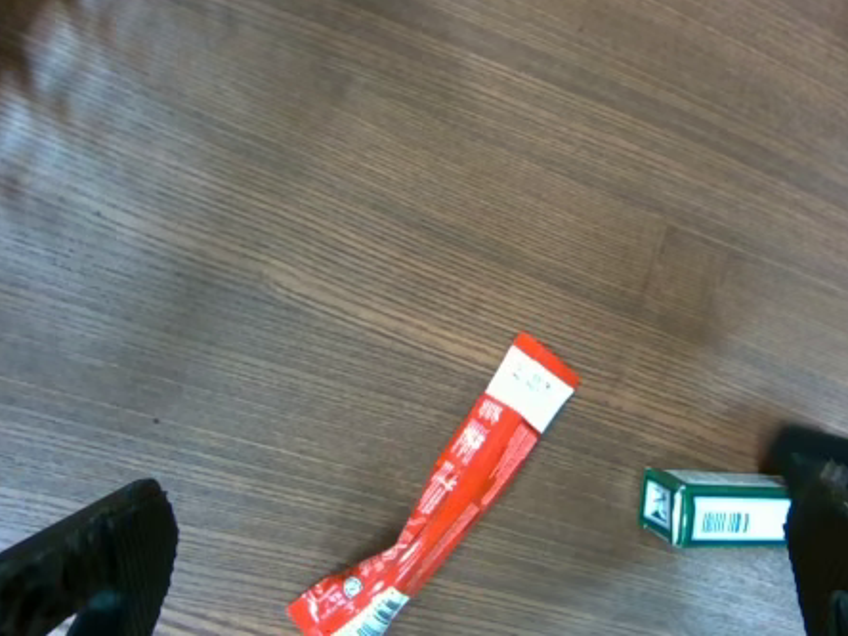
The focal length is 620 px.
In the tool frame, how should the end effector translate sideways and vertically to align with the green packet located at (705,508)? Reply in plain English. To line the gripper up with the green packet located at (705,508) in its own frame, it should move 3.6 in to the right and 4.7 in down.
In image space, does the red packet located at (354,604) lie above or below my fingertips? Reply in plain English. In the photo, the red packet located at (354,604) is below the fingertips.
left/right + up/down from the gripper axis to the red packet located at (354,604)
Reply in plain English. The in-plane displacement from the gripper axis to the red packet located at (354,604) amounts to 2.0 in to the left and 5.5 in down.
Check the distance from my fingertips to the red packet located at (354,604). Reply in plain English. From the fingertips, the distance to the red packet located at (354,604) comes to 6.8 in.
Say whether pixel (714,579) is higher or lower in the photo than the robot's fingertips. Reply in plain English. Pixel (714,579) is lower in the photo.
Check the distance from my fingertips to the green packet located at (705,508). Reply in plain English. From the fingertips, the distance to the green packet located at (705,508) comes to 7.5 in.
